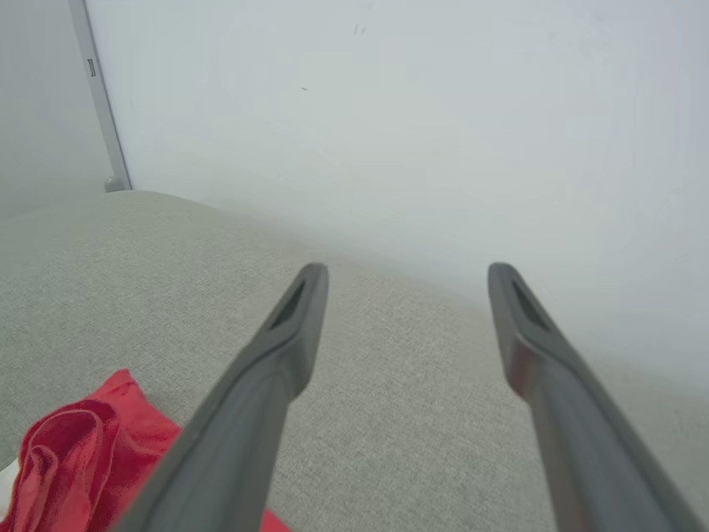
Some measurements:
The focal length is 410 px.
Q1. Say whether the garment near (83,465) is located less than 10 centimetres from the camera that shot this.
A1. no

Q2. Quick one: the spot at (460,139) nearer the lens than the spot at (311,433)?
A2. no

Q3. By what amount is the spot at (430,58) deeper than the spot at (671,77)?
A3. about 14 centimetres

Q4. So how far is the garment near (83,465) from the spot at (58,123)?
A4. about 100 centimetres

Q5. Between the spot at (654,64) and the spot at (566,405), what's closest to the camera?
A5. the spot at (566,405)

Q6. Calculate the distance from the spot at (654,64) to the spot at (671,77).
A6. about 2 centimetres

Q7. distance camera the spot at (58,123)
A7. about 95 centimetres

